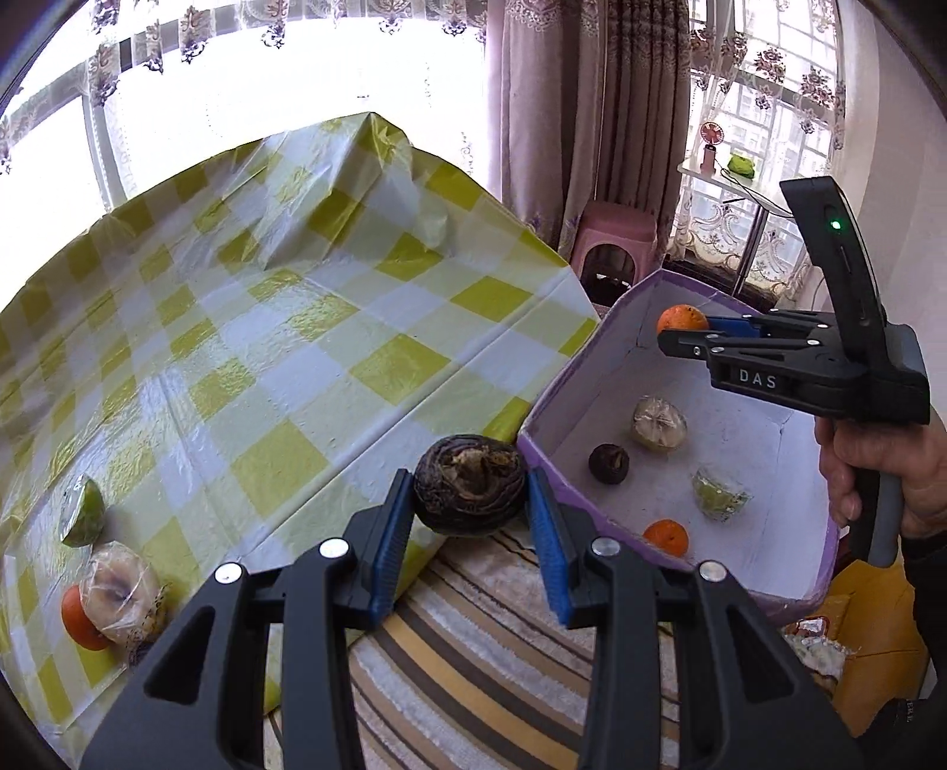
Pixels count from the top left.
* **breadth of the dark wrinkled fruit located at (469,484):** 3.7 centimetres
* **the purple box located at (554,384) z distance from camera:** 23.7 centimetres
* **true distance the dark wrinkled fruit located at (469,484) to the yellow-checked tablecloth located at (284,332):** 26.4 centimetres
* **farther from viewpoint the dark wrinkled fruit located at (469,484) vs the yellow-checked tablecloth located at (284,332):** the yellow-checked tablecloth
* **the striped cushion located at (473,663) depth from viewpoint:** 13.1 centimetres
